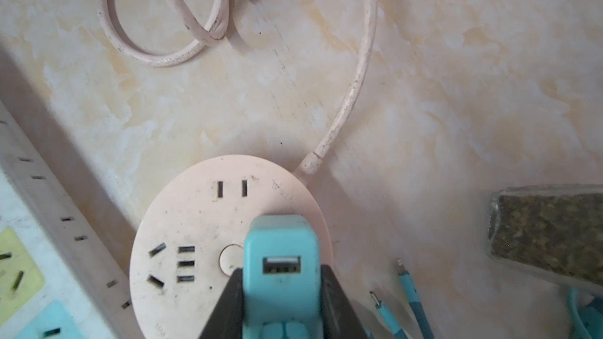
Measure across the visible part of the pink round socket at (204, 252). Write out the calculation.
True span ≈ 9.8 cm
Endpoints: (132, 300), (305, 187)
Span in pixels = √((305 − 132)² + (300 − 187)²) = 207 px
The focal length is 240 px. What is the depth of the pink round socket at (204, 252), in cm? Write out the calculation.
Depth = focal length × true span / span in pixels = 240 × 9.8 / 207 = 11.4 cm
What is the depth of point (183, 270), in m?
0.120
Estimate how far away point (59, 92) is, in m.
0.165
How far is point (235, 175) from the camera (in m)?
0.129
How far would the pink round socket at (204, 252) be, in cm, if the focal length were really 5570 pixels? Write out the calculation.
Depth = focal length × true span / span in pixels = 5570 × 9.8 / 207 = 263.7 cm
